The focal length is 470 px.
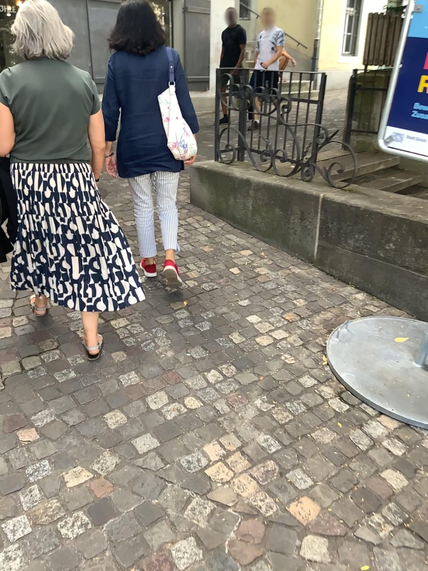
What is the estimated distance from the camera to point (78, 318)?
2551 mm

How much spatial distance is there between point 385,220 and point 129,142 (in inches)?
65.8

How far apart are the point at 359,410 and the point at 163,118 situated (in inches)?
74.8

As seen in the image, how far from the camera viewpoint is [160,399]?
2203 millimetres

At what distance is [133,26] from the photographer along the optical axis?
103 inches

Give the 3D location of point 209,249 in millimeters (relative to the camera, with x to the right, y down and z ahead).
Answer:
(-28, -232, 3738)

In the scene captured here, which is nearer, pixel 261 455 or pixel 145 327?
pixel 261 455

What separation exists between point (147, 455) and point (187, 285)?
4.87 feet

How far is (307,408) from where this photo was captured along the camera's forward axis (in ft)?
7.18

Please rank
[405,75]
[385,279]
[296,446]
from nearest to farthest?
[296,446] < [405,75] < [385,279]

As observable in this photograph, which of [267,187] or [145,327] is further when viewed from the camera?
[267,187]

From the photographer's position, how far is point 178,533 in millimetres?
1596

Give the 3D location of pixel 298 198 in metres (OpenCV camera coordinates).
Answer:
(0.64, -0.61, 3.57)

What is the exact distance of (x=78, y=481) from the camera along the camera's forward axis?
1.76m

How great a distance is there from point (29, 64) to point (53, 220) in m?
0.69

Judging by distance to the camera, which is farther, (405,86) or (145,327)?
(145,327)

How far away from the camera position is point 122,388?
226cm

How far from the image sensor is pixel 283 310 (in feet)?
9.79

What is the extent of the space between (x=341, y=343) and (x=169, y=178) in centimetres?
146

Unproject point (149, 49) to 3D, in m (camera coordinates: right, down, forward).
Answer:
(-0.36, -1.28, 2.64)

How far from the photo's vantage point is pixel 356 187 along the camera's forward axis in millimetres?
3258

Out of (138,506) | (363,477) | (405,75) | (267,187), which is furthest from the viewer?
(267,187)

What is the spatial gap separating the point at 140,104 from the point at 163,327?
1.29 meters
